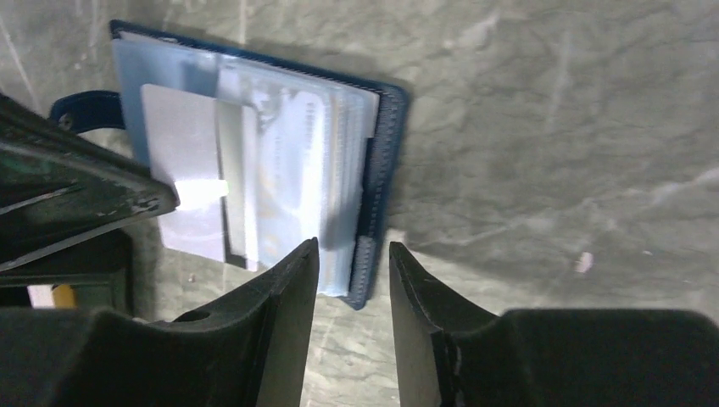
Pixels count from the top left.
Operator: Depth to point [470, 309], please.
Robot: I'd estimate 0.078 m.
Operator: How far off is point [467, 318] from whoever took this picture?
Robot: Depth: 0.073 m.
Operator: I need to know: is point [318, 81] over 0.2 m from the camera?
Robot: no
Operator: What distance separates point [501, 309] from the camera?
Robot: It's roughly 0.147 m from the lens.
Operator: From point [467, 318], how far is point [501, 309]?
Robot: I get 0.084 m.
